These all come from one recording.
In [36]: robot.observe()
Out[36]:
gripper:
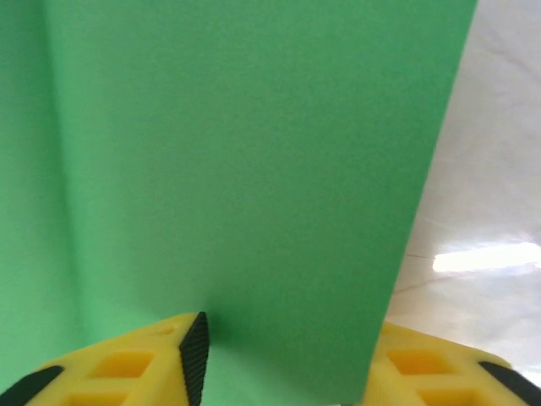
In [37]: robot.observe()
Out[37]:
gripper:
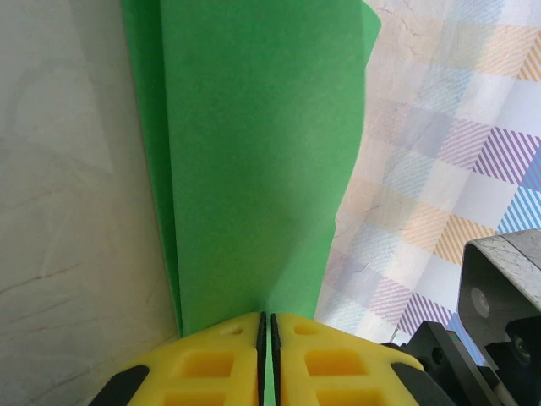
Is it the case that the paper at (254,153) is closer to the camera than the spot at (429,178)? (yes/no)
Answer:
yes
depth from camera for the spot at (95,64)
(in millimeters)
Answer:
46 millimetres
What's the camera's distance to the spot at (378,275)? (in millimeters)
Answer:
272 millimetres
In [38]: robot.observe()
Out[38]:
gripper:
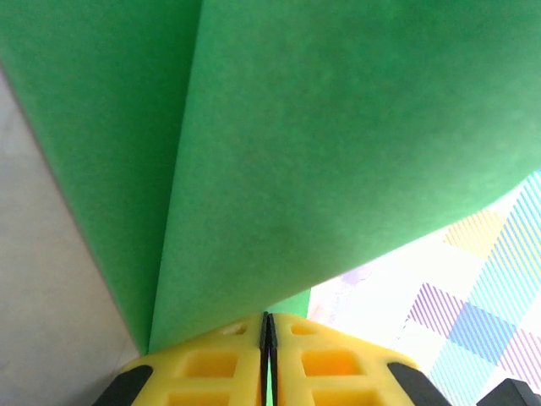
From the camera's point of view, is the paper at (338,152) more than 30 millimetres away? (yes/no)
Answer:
yes
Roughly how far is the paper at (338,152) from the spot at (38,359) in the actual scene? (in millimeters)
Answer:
55 millimetres
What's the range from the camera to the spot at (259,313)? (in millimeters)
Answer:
85 millimetres
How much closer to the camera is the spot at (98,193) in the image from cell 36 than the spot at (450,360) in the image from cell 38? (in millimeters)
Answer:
524 millimetres
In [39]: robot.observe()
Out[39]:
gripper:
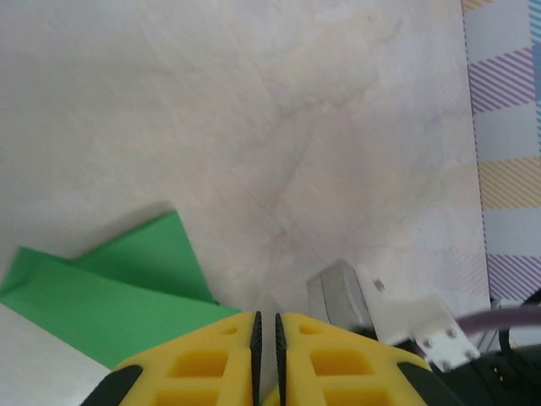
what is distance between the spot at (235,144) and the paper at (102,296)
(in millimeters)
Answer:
109 millimetres
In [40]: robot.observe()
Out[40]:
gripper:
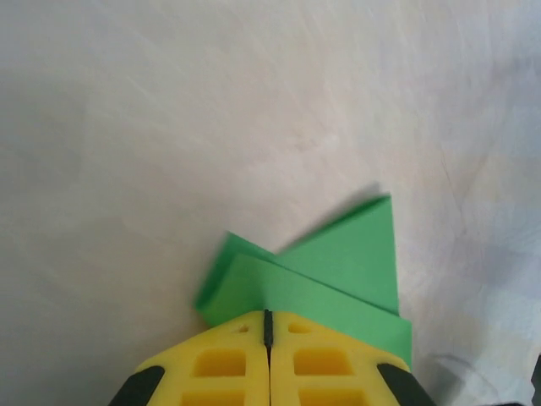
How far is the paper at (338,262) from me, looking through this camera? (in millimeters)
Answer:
110 millimetres
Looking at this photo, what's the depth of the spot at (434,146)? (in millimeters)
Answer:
140 millimetres
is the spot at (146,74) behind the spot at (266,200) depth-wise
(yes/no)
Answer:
no
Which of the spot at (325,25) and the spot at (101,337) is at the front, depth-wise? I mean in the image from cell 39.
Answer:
the spot at (101,337)
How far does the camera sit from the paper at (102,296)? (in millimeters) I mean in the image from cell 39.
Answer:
141 millimetres
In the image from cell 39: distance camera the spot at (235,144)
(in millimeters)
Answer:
200 millimetres
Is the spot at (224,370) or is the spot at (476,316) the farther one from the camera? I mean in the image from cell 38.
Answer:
the spot at (476,316)
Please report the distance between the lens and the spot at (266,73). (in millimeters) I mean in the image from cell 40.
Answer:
83 millimetres
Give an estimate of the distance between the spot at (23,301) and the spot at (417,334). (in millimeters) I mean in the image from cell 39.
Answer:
149 millimetres
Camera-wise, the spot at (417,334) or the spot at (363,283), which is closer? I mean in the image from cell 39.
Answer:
the spot at (417,334)
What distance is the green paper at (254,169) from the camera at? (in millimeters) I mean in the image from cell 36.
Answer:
90 millimetres
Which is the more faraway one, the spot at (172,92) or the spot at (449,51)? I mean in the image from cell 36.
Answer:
the spot at (172,92)
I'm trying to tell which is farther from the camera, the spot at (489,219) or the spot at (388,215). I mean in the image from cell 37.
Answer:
the spot at (489,219)
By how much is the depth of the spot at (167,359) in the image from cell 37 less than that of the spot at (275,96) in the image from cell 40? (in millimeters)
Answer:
21 millimetres
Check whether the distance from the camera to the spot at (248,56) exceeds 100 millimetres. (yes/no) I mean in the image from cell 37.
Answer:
no
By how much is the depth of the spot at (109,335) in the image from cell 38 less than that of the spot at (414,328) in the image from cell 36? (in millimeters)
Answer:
35 millimetres
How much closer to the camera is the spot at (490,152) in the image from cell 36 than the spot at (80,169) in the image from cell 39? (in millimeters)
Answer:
68 millimetres
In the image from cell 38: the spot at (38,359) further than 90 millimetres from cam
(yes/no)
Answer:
no
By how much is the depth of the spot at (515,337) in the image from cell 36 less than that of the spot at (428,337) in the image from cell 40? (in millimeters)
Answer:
79 millimetres
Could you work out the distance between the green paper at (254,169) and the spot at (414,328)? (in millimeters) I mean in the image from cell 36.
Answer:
63 millimetres
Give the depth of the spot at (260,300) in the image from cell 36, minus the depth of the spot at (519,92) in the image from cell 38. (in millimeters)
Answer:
54 millimetres
